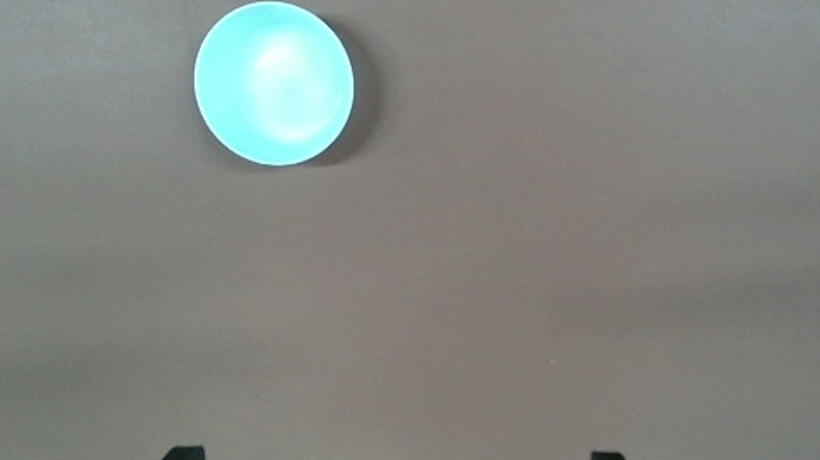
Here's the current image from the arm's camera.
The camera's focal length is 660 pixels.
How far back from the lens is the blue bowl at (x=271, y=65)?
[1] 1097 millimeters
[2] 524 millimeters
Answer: 2
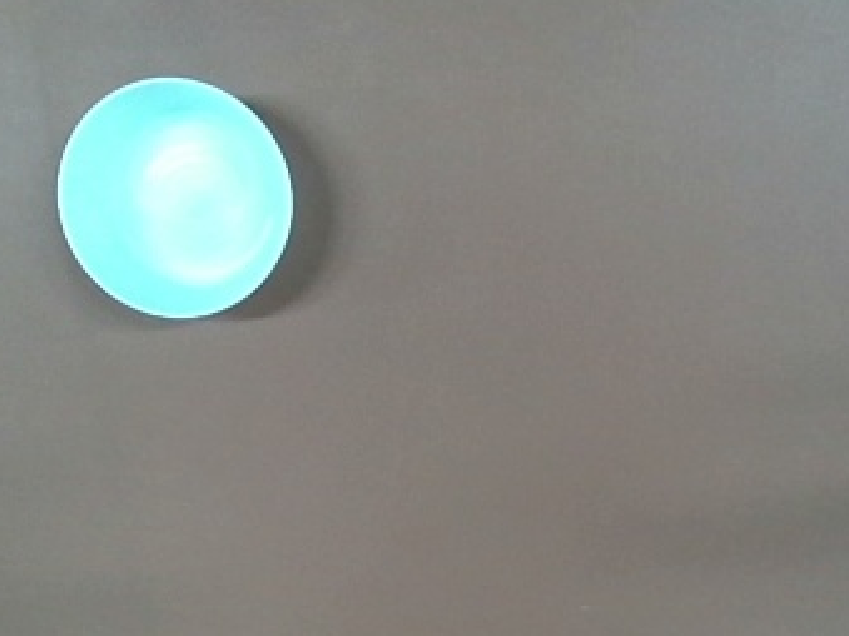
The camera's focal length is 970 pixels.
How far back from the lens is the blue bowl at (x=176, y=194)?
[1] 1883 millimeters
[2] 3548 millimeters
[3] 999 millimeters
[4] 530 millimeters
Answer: 4
